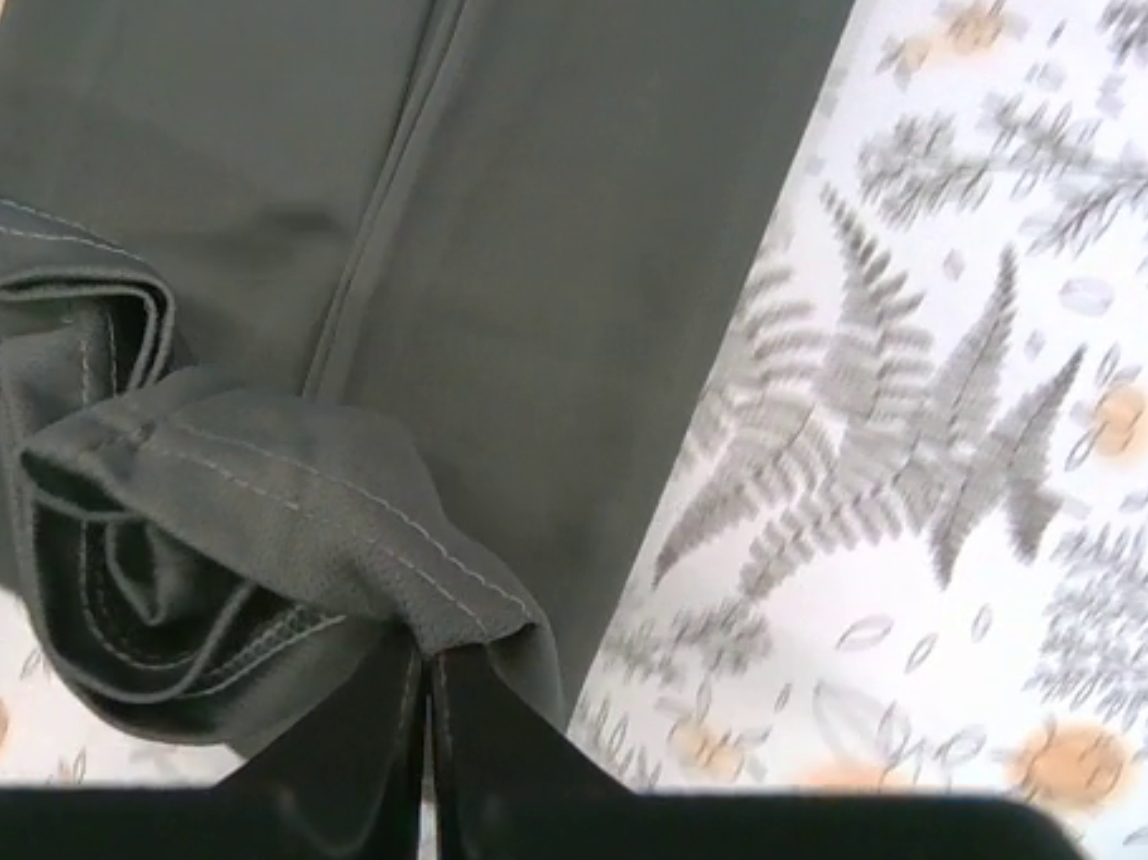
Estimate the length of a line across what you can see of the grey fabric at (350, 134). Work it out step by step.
True span ≈ 21.0 cm
Opposite edges: (11, 2), (737, 285)
Span in pixels = √((737 − 11)² + (285 − 2)²) = 779 px
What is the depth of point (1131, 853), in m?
0.227
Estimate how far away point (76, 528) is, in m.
0.160
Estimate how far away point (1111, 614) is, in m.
0.226
